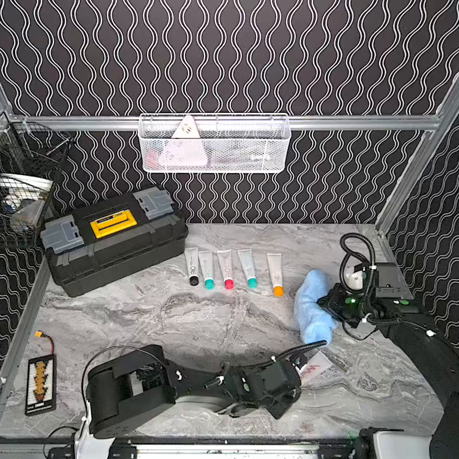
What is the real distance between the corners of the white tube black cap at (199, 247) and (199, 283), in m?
0.144
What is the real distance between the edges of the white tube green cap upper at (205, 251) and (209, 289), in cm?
14.5
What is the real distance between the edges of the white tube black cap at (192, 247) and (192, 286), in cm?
15.4
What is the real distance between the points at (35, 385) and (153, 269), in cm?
46.2
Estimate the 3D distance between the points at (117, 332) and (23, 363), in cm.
25.3
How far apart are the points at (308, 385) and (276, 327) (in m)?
0.174
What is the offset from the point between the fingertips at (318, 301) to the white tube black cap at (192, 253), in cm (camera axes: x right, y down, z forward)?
-33.0, -13.0, 25.3
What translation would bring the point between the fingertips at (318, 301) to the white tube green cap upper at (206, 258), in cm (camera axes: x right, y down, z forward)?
-28.5, -11.3, 23.9
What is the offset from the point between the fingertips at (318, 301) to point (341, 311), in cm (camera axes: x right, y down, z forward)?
1.4, 0.9, -11.0
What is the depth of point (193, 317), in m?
0.996
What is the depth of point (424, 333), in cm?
54.8
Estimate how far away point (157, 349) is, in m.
0.519
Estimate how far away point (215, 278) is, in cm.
108.4
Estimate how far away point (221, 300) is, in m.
1.031
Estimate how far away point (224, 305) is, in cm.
102.9
